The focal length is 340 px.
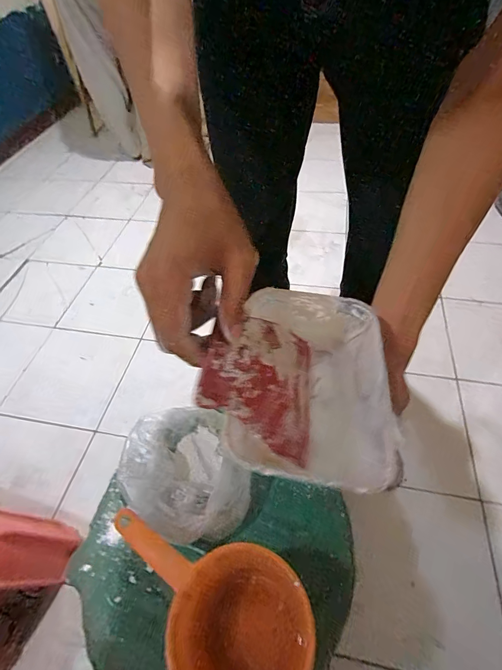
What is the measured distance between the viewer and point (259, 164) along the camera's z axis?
518 millimetres

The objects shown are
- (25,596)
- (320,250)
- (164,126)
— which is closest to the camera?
(164,126)

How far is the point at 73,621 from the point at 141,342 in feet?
2.015

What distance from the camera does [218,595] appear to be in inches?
13.80

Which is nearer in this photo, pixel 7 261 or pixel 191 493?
pixel 191 493

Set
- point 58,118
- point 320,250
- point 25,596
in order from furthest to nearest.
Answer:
point 58,118
point 320,250
point 25,596

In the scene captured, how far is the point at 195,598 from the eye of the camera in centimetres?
34.8

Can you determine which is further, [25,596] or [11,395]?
[11,395]

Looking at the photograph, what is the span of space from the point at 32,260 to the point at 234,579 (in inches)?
50.43

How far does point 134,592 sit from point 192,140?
0.522 metres

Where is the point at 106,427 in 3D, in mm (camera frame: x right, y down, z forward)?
(-360, 229, 851)

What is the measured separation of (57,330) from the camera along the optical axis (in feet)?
3.318

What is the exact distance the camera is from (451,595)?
601mm

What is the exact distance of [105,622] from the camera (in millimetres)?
418

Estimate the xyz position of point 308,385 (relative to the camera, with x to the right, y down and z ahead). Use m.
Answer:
(0.051, 0.045, 0.303)

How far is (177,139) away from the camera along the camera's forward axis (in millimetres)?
247

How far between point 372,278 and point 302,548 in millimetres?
404

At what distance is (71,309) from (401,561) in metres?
1.084

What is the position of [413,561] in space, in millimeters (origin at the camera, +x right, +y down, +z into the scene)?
(312, 433, 654)

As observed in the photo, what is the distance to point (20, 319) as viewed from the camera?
3.479ft

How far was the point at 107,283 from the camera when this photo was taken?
3.731ft

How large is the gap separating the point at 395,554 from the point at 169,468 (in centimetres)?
49.5

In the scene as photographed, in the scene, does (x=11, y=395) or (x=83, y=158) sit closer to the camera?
(x=11, y=395)
